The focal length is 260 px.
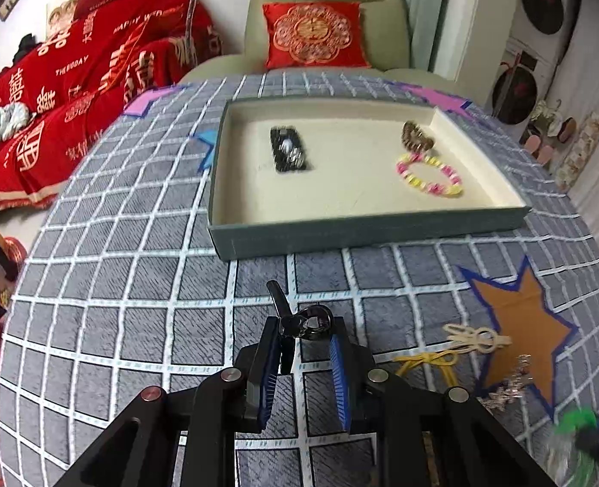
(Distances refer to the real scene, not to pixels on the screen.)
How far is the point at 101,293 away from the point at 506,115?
2.142m

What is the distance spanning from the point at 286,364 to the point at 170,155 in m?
0.253

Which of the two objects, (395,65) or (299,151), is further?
(395,65)

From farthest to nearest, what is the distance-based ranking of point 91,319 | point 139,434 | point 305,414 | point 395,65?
1. point 395,65
2. point 91,319
3. point 305,414
4. point 139,434

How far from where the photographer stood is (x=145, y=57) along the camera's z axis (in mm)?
605

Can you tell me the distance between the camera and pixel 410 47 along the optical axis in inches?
37.47

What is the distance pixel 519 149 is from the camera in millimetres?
350

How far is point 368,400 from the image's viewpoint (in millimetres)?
69

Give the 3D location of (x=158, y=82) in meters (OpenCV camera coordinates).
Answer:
(-0.481, -0.556, 0.690)

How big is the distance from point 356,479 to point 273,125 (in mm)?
334

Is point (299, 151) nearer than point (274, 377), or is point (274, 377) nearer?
point (274, 377)

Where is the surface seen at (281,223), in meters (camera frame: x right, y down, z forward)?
(-0.010, -0.012, 0.154)

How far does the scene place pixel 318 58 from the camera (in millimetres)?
827

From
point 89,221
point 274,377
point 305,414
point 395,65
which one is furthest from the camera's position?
point 395,65

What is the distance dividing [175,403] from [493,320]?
0.201m

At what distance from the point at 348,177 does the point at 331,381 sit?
0.562ft

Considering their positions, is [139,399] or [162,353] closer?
[139,399]

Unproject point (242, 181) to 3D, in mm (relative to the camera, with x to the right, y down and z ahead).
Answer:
(-50, -55, 224)

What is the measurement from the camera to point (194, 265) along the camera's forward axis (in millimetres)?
174

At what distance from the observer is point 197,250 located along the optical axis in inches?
7.17

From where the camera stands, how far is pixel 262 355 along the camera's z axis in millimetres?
87

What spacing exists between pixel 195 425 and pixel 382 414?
5.1 cm

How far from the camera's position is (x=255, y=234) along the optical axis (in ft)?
0.519
